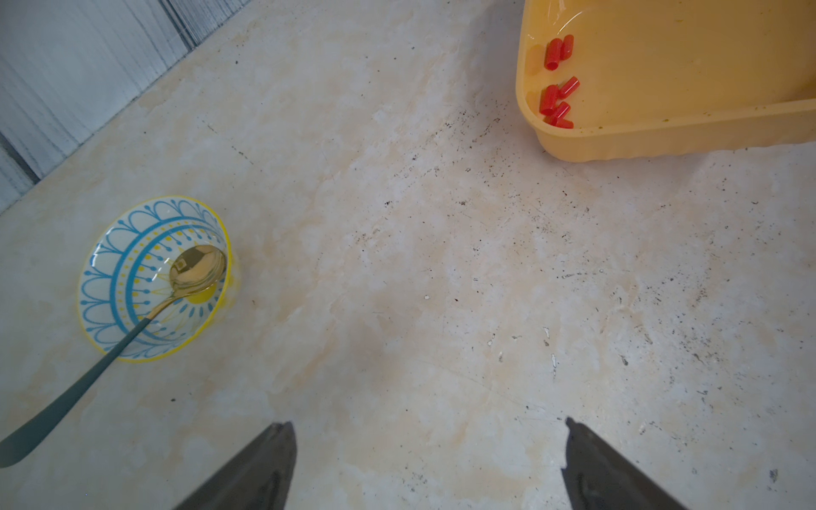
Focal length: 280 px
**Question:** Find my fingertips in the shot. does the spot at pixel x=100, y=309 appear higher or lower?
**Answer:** In the shot, the spot at pixel x=100, y=309 appears higher than the fingertips.

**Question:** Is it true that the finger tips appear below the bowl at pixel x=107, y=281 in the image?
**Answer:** Yes.

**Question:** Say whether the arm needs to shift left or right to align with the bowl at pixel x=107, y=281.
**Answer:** To bring the tool in line with the bowl at pixel x=107, y=281, nudge it left.

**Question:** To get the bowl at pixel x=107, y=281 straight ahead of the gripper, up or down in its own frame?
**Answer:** For pointing at the bowl at pixel x=107, y=281, the required vertical shift in the gripper's own frame is down.

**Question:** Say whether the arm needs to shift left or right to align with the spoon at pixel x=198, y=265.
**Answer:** To bring the tool in line with the spoon at pixel x=198, y=265, nudge it left.

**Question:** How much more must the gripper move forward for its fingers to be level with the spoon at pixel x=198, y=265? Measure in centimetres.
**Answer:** Only counting the approach direction, the spoon at pixel x=198, y=265 is forward of the fingertip plane by 15.5 centimetres.

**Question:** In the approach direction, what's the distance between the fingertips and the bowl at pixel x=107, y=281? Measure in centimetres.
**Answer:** The gripper's remaining advance to be level with the bowl at pixel x=107, y=281 is 13.5 centimetres.

